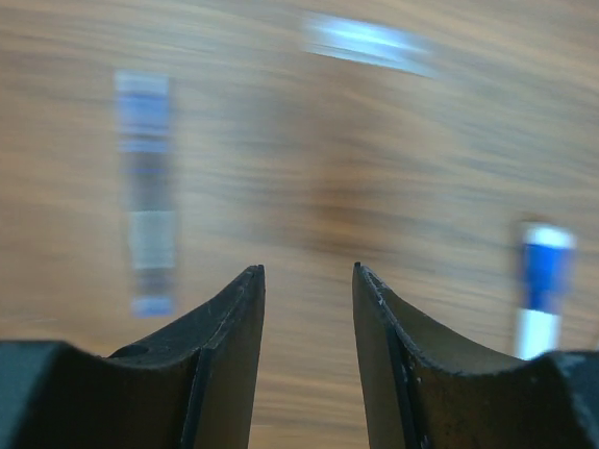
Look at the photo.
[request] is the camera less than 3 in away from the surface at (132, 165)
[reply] No.
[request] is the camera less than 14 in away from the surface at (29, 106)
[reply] Yes.
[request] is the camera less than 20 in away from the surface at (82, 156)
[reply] Yes.
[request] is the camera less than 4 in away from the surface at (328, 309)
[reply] No.
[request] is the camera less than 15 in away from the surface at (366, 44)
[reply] Yes.
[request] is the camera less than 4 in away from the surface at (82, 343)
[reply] No.
